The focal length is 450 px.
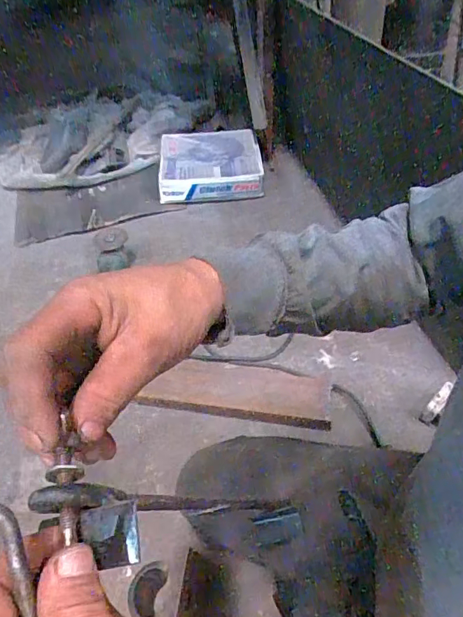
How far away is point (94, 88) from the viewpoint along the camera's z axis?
1918mm

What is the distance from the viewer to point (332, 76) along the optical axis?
93.0 cm

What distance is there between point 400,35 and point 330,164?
1.342ft

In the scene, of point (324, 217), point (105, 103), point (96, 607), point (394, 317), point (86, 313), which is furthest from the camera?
point (105, 103)

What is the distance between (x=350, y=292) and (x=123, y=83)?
73.36 inches

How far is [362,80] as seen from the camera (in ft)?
3.163

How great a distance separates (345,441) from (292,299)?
2.025ft

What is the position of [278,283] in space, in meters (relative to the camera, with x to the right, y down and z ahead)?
(0.033, -0.017, 0.316)

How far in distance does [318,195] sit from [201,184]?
1.299ft

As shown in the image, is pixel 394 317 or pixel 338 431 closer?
pixel 394 317

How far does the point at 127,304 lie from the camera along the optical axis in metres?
0.244

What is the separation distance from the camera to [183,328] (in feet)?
0.842

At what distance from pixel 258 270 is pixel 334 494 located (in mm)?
323

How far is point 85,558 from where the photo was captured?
197 millimetres

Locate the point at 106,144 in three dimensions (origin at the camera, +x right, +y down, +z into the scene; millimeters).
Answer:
(-468, -616, 1700)

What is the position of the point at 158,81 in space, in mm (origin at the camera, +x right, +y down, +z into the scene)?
(-297, -918, 1838)

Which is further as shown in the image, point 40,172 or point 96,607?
point 40,172

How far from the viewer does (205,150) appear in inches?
64.48

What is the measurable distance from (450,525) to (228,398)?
0.611 m

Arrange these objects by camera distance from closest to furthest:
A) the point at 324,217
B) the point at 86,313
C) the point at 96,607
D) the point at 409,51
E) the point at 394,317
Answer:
the point at 96,607 → the point at 86,313 → the point at 394,317 → the point at 409,51 → the point at 324,217

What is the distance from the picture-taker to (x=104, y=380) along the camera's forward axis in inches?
9.37

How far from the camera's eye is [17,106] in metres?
2.189

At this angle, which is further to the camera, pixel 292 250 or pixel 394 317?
pixel 394 317
